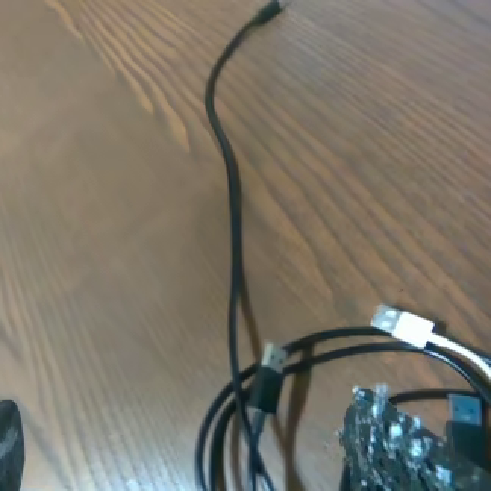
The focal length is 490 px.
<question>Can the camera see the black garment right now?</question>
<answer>No.</answer>
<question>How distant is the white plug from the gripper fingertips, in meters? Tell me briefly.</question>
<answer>0.192 m in a straight line.</answer>
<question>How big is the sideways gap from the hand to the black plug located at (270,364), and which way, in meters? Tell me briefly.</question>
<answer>Looks like 0.049 m right.</answer>
